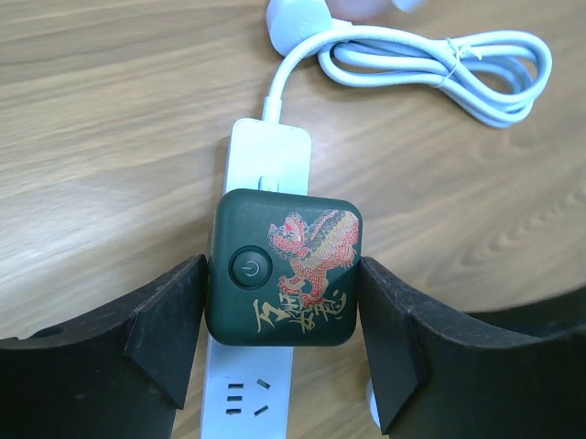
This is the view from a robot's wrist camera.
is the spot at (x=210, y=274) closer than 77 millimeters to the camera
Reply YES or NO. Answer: NO
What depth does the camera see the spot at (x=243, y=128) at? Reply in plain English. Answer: Looks like 182 millimeters.
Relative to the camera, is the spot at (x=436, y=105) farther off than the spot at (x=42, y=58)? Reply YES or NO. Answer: YES
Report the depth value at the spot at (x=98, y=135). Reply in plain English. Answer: Its depth is about 187 millimeters.
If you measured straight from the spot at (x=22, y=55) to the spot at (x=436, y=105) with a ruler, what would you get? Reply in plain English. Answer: About 254 millimeters, straight-line.
